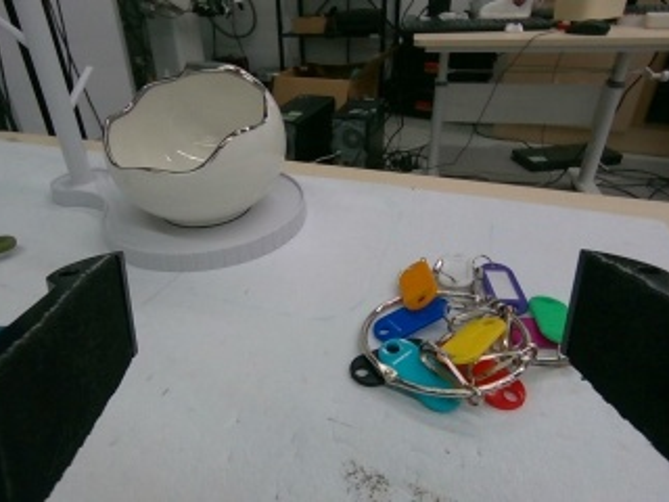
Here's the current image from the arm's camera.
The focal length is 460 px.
Pixel (145, 385) vs pixel (193, 457): how much deeper into the scene is the first? (in millimeters) A rough figure will do. Tell me briefly. Looks like 32 mm.
which is nearer, pixel (429, 314) or pixel (218, 34)
Tell me briefly. Pixel (429, 314), by the look of it.
distance camera pixel (383, 279)
(in millimeters) A rough figure will do. Tell me briefly. Close to 305 mm.
What's the depth of pixel (147, 49) in this frame? (in millimeters) A rough figure will do. Tell me briefly. Approximately 2833 mm.
